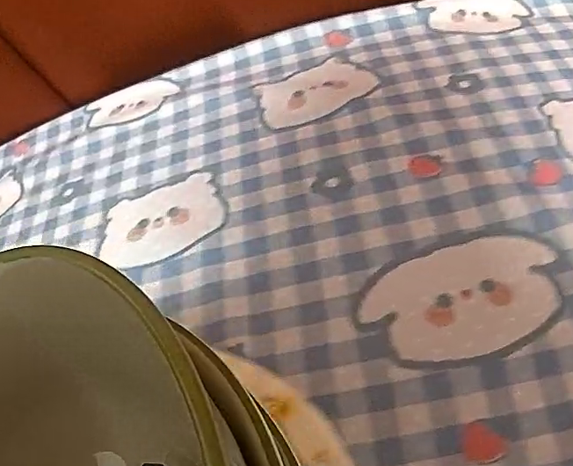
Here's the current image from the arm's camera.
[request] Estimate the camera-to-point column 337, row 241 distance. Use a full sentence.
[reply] Point column 337, row 241 has a depth from the camera of 0.322 m.
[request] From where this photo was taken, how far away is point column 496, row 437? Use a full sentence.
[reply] Point column 496, row 437 appears at a camera distance of 0.224 m.
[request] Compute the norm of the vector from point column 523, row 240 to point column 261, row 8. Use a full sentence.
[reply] A straight line from point column 523, row 240 to point column 261, row 8 would be 0.325 m long.
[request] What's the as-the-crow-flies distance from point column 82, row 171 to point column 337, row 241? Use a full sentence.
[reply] The direct distance between point column 82, row 171 and point column 337, row 241 works out to 0.253 m.
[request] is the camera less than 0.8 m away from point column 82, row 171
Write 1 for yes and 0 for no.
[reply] 1
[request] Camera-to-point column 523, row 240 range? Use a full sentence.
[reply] In this image, the depth of point column 523, row 240 is roughly 0.290 m.
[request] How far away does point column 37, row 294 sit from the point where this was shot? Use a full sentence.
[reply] The distance from the camera to point column 37, row 294 is 0.102 m.
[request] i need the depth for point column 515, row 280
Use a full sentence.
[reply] From the lens, point column 515, row 280 is about 0.274 m away.
